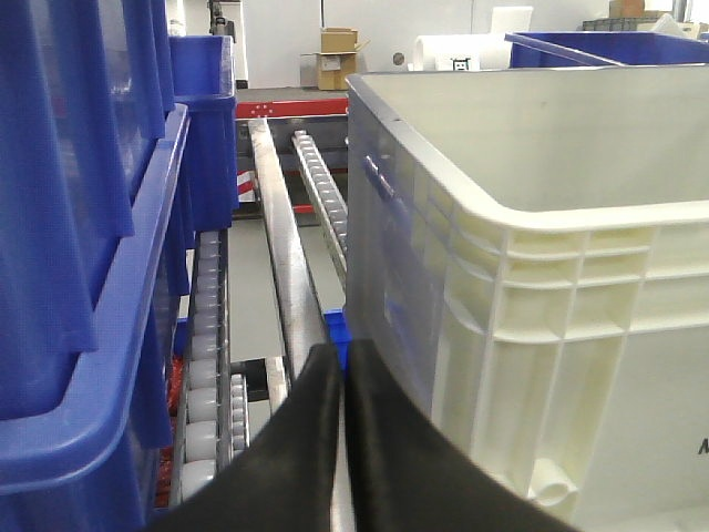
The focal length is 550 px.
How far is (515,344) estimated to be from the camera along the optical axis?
211 millimetres

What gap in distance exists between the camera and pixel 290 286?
0.52 meters

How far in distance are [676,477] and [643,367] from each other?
8.8cm

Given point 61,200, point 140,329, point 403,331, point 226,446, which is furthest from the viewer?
point 226,446

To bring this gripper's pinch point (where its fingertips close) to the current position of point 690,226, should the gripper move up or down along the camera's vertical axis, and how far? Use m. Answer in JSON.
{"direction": "up", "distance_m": 0.037}

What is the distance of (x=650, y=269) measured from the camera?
0.20 m

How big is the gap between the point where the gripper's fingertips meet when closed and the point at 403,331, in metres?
0.18

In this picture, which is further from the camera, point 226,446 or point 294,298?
point 294,298

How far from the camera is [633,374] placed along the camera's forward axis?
229mm

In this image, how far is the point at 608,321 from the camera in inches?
8.39

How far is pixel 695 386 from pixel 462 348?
0.11 meters

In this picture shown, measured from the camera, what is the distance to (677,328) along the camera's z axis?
0.22 m

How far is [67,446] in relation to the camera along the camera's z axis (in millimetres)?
157

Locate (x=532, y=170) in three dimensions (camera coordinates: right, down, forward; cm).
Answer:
(16.2, -6.4, 46.5)

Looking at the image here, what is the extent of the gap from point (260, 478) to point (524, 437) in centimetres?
20.1

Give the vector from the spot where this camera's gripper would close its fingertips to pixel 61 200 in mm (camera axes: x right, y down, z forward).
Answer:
(-88, -44, 52)

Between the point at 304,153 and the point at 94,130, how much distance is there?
73.5 cm

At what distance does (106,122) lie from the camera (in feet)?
0.82

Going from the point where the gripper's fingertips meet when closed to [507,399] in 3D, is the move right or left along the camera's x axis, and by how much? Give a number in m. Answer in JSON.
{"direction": "right", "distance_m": 0.068}

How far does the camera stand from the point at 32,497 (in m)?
0.19

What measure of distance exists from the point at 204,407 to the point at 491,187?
29.1cm

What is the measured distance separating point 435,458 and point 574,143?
0.44 metres

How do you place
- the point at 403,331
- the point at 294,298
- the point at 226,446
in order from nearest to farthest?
1. the point at 403,331
2. the point at 226,446
3. the point at 294,298

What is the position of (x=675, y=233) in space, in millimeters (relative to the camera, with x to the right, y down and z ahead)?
(117, -4, 192)

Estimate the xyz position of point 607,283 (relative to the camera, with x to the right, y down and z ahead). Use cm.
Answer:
(9.7, 1.4, 19.9)

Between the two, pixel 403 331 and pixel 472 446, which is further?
pixel 403 331
